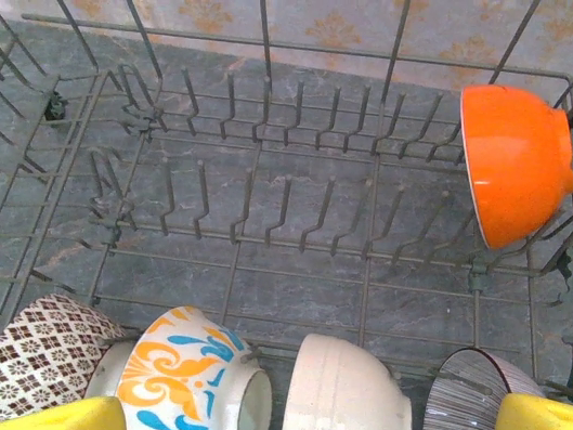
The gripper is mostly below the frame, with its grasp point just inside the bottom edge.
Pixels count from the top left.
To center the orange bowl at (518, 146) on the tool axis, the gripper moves 5.1 inches to the right and 0.8 inches up.
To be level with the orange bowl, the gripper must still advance 7.7 inches.
